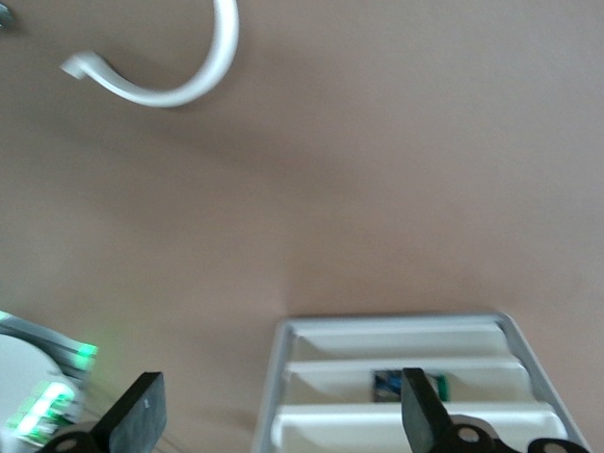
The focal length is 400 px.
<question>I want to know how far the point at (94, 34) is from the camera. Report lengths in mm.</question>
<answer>393 mm</answer>
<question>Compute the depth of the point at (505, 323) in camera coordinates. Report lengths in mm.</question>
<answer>470 mm</answer>
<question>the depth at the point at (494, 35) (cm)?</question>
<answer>35.5 cm</answer>
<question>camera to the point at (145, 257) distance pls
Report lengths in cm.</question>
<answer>51.0 cm</answer>
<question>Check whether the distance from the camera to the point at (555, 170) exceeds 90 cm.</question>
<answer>nope</answer>
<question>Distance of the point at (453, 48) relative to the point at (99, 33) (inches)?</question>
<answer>13.3 in</answer>
